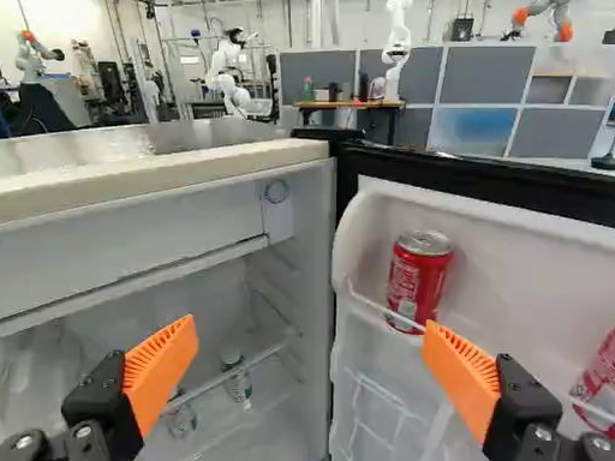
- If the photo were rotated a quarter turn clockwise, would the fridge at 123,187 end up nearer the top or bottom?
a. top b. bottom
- a
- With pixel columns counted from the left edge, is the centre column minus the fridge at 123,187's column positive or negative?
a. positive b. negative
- a
